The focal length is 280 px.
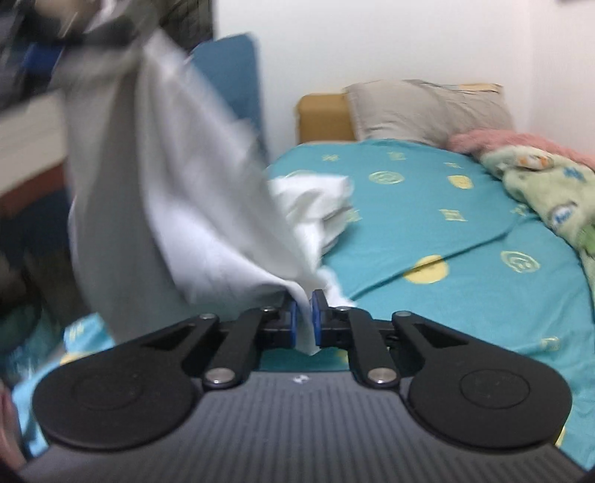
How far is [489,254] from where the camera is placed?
362mm

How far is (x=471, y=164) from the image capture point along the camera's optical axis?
2.406ft

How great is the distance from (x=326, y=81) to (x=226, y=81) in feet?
1.558

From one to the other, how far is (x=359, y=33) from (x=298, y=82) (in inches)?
14.24

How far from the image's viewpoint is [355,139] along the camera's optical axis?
1.003m

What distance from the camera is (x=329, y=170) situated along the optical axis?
689 millimetres

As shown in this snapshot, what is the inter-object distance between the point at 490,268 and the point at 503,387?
36.8 cm

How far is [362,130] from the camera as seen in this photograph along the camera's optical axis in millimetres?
935

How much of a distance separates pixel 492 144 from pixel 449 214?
16.20 inches

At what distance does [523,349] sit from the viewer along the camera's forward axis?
190 mm

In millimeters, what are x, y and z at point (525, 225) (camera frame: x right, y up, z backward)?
(444, 11, -421)

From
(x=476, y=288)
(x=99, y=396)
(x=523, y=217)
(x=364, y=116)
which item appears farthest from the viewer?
(x=364, y=116)

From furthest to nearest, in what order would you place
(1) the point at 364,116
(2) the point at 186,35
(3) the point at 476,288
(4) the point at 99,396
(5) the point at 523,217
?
1. (2) the point at 186,35
2. (1) the point at 364,116
3. (5) the point at 523,217
4. (3) the point at 476,288
5. (4) the point at 99,396

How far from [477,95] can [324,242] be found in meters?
0.963

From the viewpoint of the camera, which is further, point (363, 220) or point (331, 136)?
point (331, 136)

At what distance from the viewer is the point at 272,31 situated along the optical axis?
1.020 meters

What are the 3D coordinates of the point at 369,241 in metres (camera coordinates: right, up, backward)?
(0.096, -0.015, -0.394)

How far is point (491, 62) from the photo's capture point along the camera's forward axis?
827 mm

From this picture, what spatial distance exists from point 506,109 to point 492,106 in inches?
3.63

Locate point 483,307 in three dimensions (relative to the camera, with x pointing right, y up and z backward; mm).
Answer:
(214, -90, -268)

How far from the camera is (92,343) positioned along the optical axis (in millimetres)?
226

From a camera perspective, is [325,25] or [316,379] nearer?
[316,379]
